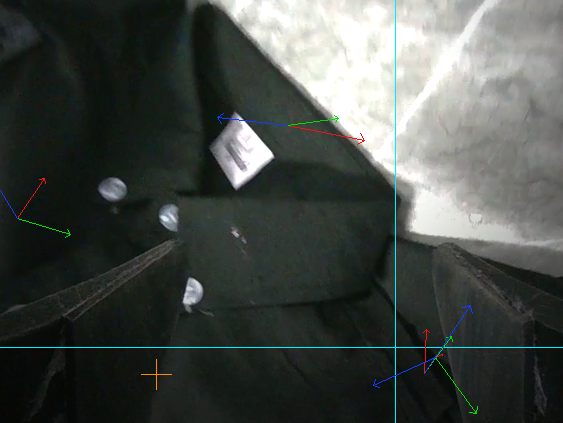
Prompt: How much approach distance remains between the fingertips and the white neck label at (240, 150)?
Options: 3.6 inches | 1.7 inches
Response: 3.6 inches

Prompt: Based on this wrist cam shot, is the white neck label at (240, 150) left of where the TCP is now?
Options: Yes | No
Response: Yes

